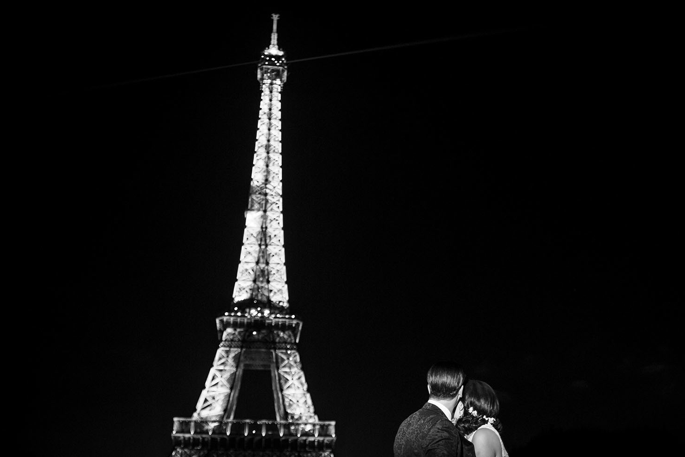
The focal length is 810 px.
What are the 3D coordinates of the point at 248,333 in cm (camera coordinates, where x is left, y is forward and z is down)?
(569, 4942, 640)

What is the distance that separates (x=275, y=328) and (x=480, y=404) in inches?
1715

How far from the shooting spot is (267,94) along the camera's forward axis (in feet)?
189

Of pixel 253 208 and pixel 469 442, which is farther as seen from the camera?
pixel 253 208

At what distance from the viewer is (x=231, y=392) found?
162 feet

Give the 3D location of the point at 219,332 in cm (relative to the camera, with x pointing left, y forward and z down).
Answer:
(757, 5005, 637)

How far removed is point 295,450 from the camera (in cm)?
4786

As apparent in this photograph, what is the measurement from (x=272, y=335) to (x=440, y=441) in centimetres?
4490

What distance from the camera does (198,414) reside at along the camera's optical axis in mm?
47978

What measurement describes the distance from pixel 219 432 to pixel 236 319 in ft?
22.0

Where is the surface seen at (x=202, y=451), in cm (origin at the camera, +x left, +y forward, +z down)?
(811, 4704, 1289)

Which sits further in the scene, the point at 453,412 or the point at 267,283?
the point at 267,283

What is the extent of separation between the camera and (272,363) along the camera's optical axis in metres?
50.4

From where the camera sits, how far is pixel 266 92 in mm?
57603

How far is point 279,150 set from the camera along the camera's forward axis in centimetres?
5531

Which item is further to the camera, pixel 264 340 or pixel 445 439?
pixel 264 340

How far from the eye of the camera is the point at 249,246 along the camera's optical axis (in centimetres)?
5144

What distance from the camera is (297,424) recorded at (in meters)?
48.1

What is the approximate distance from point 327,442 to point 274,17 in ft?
103

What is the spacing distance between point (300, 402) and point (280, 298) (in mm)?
6592

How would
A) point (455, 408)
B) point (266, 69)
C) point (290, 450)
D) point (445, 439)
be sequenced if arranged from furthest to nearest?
point (266, 69) > point (290, 450) > point (455, 408) > point (445, 439)

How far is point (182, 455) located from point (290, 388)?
287 inches

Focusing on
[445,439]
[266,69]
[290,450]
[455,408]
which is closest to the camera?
[445,439]
